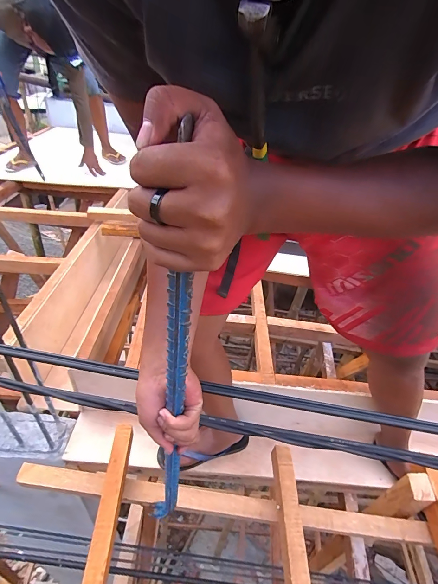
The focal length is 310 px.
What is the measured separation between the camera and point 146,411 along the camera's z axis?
0.390 m

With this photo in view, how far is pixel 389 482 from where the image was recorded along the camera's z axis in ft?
2.848

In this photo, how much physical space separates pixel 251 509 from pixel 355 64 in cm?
77.2

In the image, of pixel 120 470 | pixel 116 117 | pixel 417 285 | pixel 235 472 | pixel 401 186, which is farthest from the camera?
pixel 116 117

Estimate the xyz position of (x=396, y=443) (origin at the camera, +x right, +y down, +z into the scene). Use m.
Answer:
(0.488, 0.418, 0.860)

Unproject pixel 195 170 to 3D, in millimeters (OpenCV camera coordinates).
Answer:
(-13, -69, 179)

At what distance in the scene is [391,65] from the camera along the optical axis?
0.192 meters

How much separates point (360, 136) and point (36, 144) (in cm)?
274.7

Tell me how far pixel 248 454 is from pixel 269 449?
0.216ft

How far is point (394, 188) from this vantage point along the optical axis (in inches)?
10.78

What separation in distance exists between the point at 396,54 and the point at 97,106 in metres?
2.105

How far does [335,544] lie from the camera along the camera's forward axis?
1.002 meters

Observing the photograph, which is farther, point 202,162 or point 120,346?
point 120,346

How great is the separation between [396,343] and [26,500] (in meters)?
1.248

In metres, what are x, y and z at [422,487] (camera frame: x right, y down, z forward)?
(0.452, 0.435, 0.693)

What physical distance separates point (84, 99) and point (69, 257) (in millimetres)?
1051

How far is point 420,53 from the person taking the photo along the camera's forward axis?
7.08 inches

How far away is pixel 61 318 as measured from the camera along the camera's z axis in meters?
1.123

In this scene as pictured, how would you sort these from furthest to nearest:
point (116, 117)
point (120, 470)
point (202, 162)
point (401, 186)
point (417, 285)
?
point (116, 117)
point (120, 470)
point (417, 285)
point (401, 186)
point (202, 162)

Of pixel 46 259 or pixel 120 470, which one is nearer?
pixel 120 470

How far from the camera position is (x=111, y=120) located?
2.375 meters

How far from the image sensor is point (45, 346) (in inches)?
40.35

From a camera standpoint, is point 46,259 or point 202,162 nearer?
point 202,162
